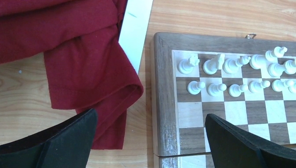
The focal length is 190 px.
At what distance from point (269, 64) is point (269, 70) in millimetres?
11

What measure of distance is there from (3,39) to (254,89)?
26.4 centimetres

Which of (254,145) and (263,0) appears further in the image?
(263,0)

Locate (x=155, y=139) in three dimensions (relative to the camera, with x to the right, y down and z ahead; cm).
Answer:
(0.8, 6.3, 21.5)

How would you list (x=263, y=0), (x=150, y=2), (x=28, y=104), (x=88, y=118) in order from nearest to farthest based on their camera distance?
(x=88, y=118)
(x=28, y=104)
(x=150, y=2)
(x=263, y=0)

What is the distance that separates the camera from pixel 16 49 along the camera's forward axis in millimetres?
155

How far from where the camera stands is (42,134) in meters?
0.09

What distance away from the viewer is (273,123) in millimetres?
239

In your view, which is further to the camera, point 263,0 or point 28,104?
point 263,0

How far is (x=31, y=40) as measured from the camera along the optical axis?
168mm

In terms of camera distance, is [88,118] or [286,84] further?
[286,84]

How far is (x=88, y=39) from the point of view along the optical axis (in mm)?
205

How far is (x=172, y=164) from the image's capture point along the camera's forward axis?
20.2cm

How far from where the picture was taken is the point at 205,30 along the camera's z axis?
0.27 meters

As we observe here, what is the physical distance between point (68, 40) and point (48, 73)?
0.04 meters

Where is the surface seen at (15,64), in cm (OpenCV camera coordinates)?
(-14.7, -2.1, 21.1)

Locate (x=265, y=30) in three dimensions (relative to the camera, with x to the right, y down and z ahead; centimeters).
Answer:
(18.5, -8.5, 29.7)

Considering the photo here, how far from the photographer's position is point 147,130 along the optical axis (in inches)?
9.07

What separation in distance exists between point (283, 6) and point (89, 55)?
0.32m

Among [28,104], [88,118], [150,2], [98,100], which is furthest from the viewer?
[150,2]

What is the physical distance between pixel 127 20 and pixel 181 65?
0.08 m

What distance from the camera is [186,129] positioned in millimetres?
212

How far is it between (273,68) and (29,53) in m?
0.28
